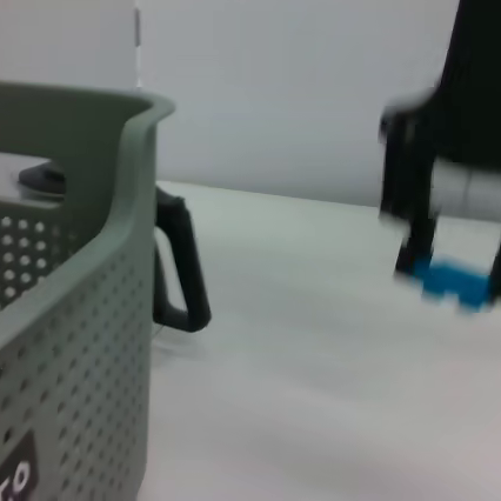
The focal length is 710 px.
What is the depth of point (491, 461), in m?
0.392
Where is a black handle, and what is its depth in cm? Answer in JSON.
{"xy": [173, 215], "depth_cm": 45.2}
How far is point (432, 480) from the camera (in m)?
0.375
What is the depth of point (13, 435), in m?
0.206
